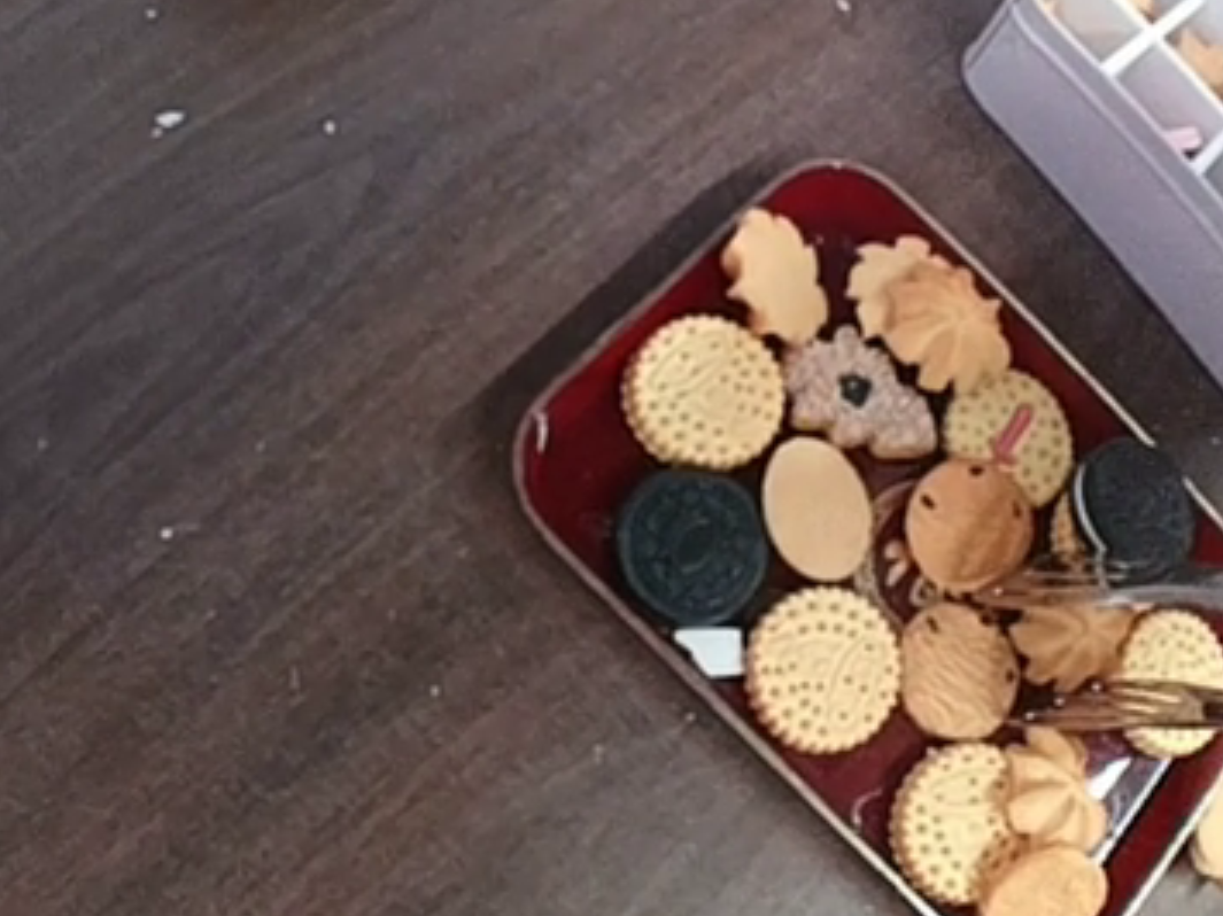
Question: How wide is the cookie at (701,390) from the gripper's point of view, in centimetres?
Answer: 5.0 cm

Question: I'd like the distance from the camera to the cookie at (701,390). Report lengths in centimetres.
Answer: 34.1 cm

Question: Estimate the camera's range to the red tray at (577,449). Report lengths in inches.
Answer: 13.5 in

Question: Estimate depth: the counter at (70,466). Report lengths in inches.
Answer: 13.1 in

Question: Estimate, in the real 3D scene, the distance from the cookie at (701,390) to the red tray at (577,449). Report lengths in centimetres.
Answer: 4.1 cm

